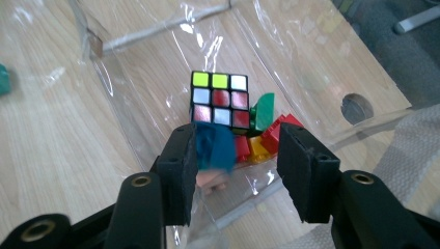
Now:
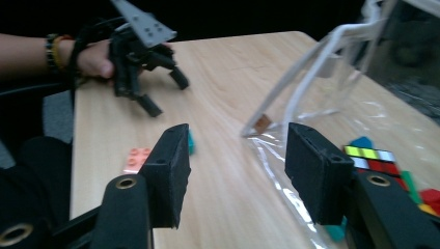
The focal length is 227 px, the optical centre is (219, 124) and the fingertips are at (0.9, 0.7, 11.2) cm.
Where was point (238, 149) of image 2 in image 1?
[80, 78]
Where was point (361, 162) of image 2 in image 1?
[204, 94]
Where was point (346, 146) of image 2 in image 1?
[194, 73]
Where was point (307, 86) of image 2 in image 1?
out of view
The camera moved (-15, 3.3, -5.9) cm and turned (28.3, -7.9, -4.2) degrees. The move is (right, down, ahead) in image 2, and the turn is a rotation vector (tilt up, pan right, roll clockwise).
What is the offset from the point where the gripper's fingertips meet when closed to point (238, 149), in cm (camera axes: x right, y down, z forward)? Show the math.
In image 1: (80, 78)
Lens distortion: small
With the camera's turn undone = (80, 78) rotated by (-28.3, 7.9, 4.2) degrees = (118, 183)
Parallax in x = 118 − 238 = -120 px
Pixels from centre = 118 − 219 = -101 px
Depth = (focal length × move right − pixels from centre × move ahead) ÷ parallax = (227 × (-15) − (-101) × (-5.9)) ÷ (-120) = (-3405 − 595.9) ÷ (-120) = -4000.9 ÷ (-120) = 33.3 cm
Right of the camera = (x − centre x) × depth ÷ focal length = (238 − 219) × 33.3 ÷ 227 = 2.8 cm
Down from the camera = (y − centre y) × depth ÷ focal length = (149 − 124) × 33.3 ÷ 227 = 3.7 cm
From the fingertips = (right, down, depth) − fingertips = (2.8, 3.7, 33.3) − (0.9, 0.7, 11.2) = (1.9, 3.0, 22.1) cm
If I closed now, would that point be between the fingertips? no
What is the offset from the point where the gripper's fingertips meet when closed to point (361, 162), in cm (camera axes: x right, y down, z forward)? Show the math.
In image 1: (204, 94)
Lens distortion: small
With the camera's turn undone = (204, 94) rotated by (-28.3, 7.9, 4.2) degrees = (234, 210)
Parallax in x = 234 − 361 = -127 px
Pixels from centre = 234 − 219 = 15 px
Depth = (focal length × move right − pixels from centre × move ahead) ÷ parallax = (227 × (-15) − 15 × (-5.9)) ÷ (-127) = (-3405 − (-88.5)) ÷ (-127) = -3316.5 ÷ (-127) = 26.1 cm
Right of the camera ≈ 16.5 cm
Down from the camera ≈ 4.4 cm
From the fingertips = (right, down, depth) − fingertips = (16.5, 4.4, 26.1) − (0.9, 0.7, 11.2) = (15.6, 3.7, 14.9) cm
If I closed now, would that point be between the fingertips? no
